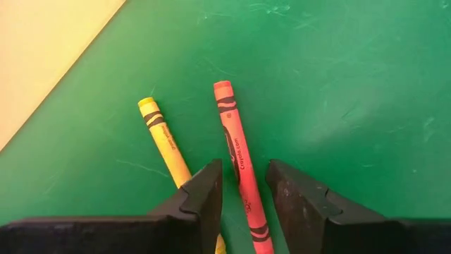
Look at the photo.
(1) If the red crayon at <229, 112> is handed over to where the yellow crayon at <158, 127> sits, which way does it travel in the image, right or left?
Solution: left
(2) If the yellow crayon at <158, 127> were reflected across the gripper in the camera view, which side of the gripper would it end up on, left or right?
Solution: right
